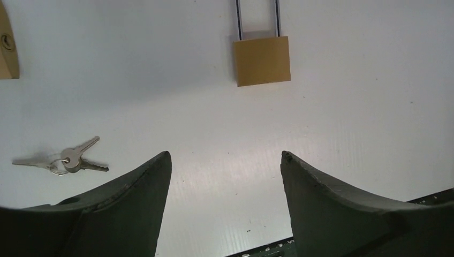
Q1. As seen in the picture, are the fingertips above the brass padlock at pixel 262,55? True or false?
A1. False.

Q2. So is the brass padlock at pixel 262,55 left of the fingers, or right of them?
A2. Right.

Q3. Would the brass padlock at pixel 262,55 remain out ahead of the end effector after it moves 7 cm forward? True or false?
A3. True.

